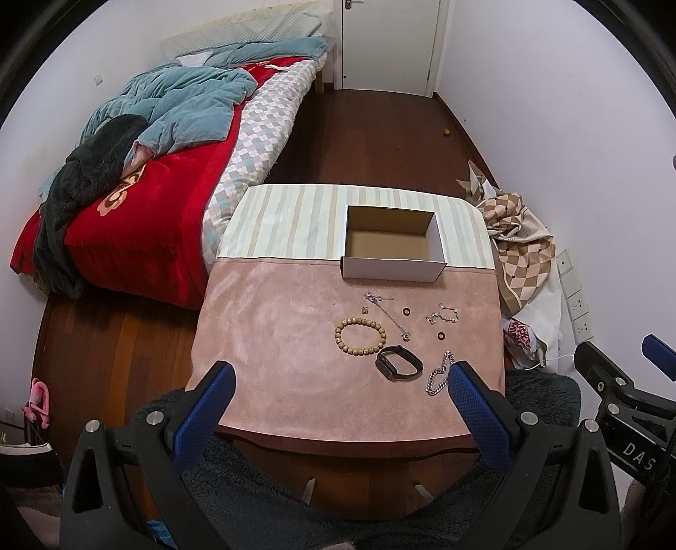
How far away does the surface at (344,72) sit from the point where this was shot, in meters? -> 1.738 m.
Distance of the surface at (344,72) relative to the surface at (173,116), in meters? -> 1.872 m.
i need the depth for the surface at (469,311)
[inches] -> 17.6 in.
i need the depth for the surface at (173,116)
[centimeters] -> 59.4 cm.
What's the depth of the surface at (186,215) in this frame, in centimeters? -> 48.8 cm.
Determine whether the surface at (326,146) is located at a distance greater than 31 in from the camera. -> Yes.
